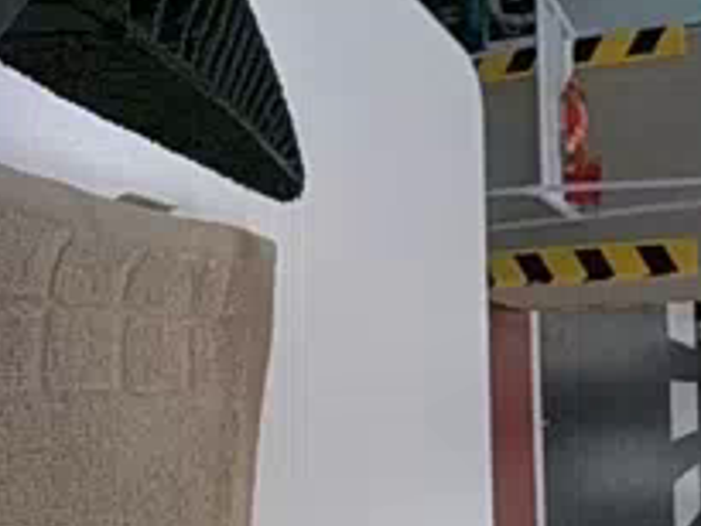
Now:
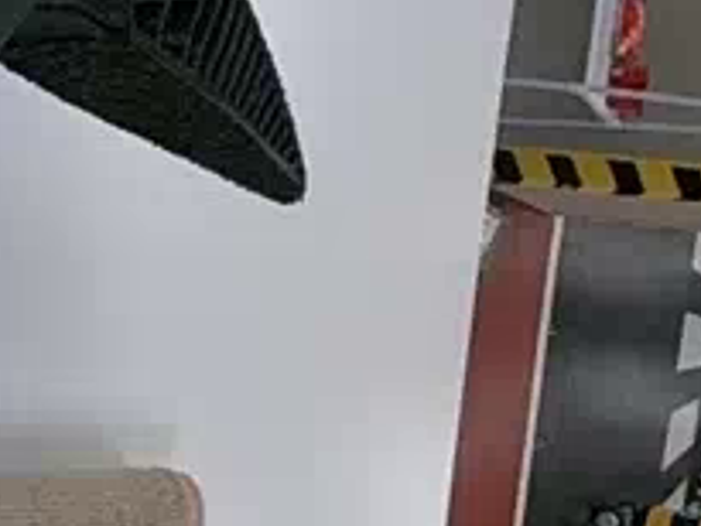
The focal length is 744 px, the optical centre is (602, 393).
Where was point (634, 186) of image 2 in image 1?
[603, 270]
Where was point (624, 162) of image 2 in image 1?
[589, 250]
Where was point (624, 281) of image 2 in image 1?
[606, 362]
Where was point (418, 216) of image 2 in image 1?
[432, 342]
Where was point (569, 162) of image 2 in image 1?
[537, 259]
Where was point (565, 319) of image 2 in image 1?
[558, 409]
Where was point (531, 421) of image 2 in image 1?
[540, 515]
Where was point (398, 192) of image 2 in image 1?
[411, 324]
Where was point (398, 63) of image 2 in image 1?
[396, 207]
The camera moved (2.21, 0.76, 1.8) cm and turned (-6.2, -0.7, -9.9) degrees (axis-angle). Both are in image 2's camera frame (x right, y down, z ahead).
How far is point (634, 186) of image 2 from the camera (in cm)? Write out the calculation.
Match in image 1: (603, 270)
Lens distortion: small
Corrected for the turn = (603, 270) rotated by (6.2, 0.7, 9.9) degrees = (641, 189)
Parallax in x = 641 − 634 = 7 px, too small to triangulate
Estimated depth ≈ 213.1 cm
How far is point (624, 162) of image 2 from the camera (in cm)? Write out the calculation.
Match in image 1: (589, 250)
Lens distortion: small
Corrected for the turn = (589, 250) rotated by (6.2, 0.7, 9.9) degrees = (630, 165)
Parallax in x = 630 − 624 = 6 px, too small to triangulate
Estimated depth ≈ 210.2 cm
